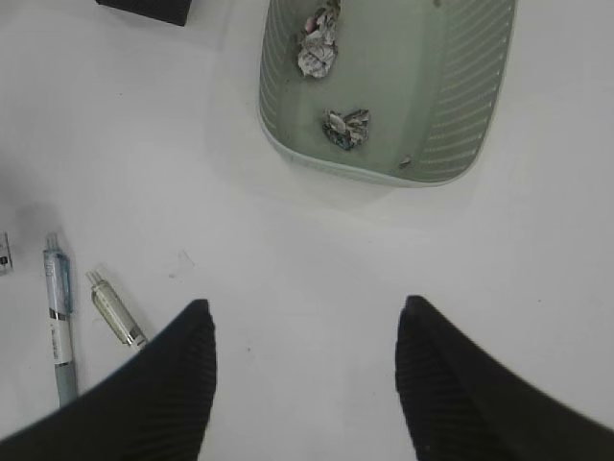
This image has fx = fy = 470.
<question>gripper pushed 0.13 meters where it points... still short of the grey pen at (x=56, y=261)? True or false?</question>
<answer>true</answer>
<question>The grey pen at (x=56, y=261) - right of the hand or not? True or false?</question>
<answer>false</answer>
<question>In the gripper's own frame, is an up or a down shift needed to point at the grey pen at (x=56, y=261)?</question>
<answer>down</answer>
